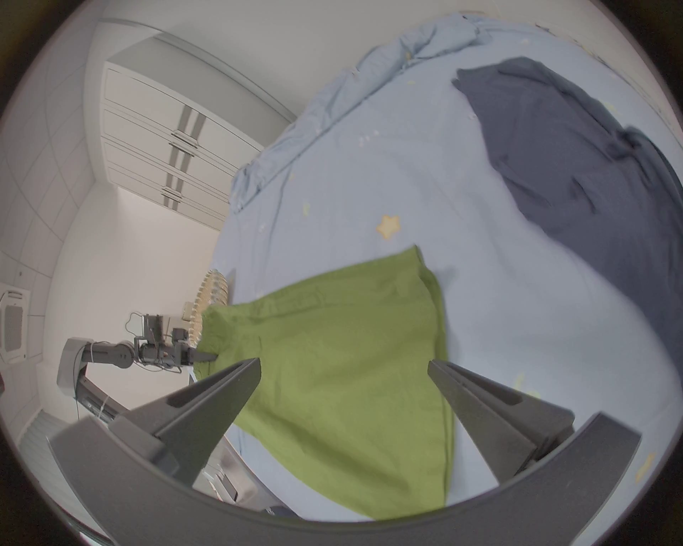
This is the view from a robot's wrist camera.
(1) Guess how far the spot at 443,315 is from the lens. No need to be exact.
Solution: 155mm.
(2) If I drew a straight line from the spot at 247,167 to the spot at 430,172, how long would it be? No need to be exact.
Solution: 1183mm.
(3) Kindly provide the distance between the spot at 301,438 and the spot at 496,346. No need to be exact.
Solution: 240mm.
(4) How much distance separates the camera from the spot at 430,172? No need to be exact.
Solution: 213mm.
